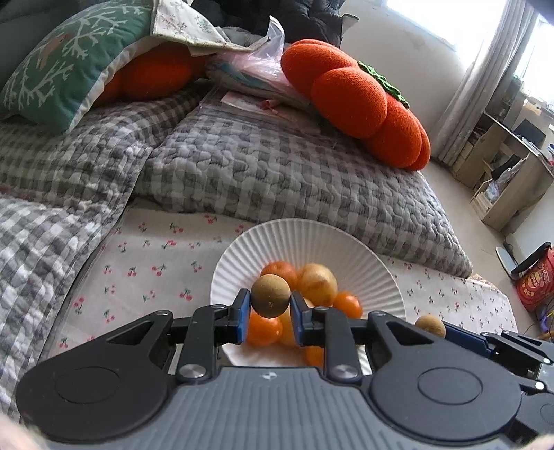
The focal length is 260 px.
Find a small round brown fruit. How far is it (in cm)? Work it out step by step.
Location: (270, 295)
Edges: (270, 274), (270, 318)
Size in pixels = 318 - 274 = 44 px
Physical size ~ 2.5 cm
Distance from the camera = focal length * physical size / size in pixels = 260 * 2.5 / 44 = 14.8 cm
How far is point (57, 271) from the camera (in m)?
0.186
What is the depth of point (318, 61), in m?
0.350
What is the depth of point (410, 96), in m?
1.728
